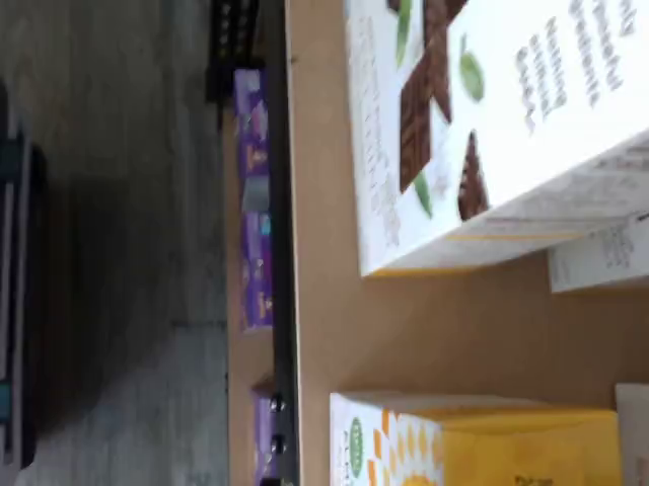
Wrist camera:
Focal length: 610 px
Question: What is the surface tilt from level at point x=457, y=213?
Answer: 90°.

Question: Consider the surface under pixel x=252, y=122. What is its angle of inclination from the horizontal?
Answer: 10°.

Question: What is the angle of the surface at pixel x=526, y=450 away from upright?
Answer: 87°.

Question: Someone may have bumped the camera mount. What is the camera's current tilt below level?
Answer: 75°.

